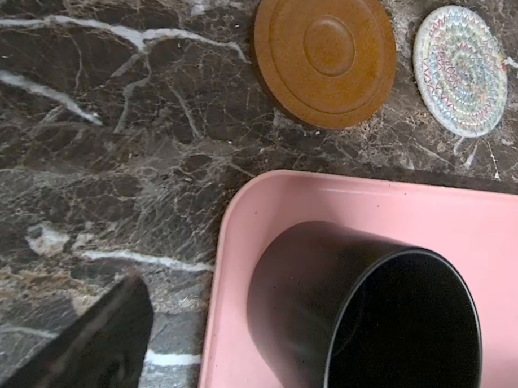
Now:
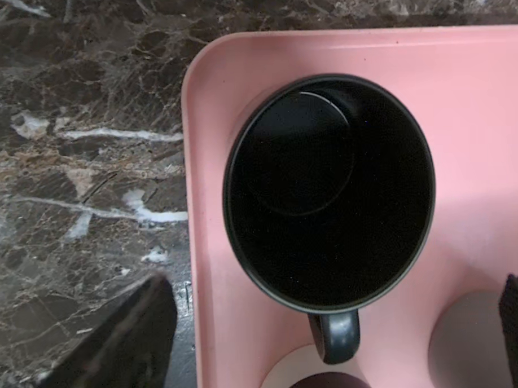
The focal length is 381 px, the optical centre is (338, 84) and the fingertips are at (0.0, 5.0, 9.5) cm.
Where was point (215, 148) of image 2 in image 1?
[237, 282]
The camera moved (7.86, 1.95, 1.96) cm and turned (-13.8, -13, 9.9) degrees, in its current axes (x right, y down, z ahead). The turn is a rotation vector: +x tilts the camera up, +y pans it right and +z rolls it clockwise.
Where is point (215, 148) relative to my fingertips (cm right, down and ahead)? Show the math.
In image 1: (237, 282)
Lens distortion: small
Without the rotation = (237, 282) rotated by (13.8, 13, -9.9) degrees = (354, 179)
Parallax in x = 354 - 215 = 139 px
Pixels from centre = 354 - 338 = 16 px
Depth = (focal length × move right - pixels from centre × move ahead) / parallax = (381 × 7.86 - 16 × 1.96) / 139 = (2994.66 - 31.36) / 139 = 2963.3 / 139 = 21.3 cm
Right of the camera ≈ -6.9 cm
Down from the camera ≈ 3.3 cm
From the fingertips = (right, down, depth) - fingertips = (-6.9, 3.3, 21.3) - (0.0, 5.0, 9.5) = (-6.9, -1.7, 11.8) cm
Would the fingertips close on that exact spot? no
